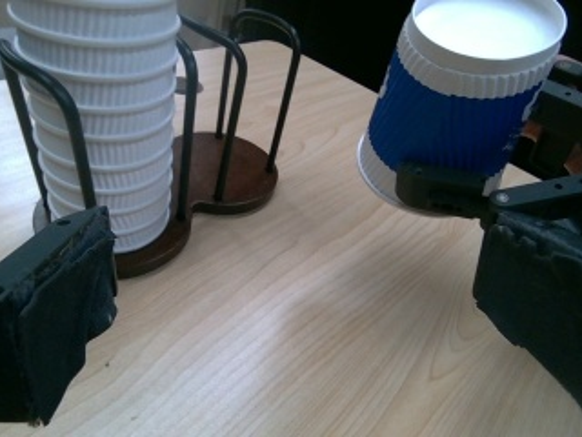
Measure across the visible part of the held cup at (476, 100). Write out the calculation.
Physical size ≈ 6.1 cm
Edges: (389, 69), (525, 118)
Apparent size = √((525 − 389)² + (118 − 69)²) = 145 px
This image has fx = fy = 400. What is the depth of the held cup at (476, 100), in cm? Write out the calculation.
Distance = focal length × physical size / apparent size = 400 × 6.1 / 145 = 16.8 cm
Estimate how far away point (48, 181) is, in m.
0.228
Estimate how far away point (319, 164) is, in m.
0.398
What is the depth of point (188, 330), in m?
0.235
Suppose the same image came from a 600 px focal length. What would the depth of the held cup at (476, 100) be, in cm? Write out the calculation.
Distance = focal length × physical size / apparent size = 600 × 6.1 / 145 = 25.2 cm
